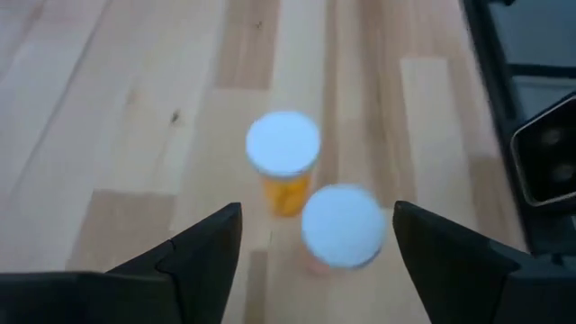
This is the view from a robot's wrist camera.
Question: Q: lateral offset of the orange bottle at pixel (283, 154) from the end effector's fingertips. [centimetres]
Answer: Left: 1.3 centimetres.

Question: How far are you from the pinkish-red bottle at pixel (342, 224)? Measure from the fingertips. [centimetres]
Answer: 1.9 centimetres.

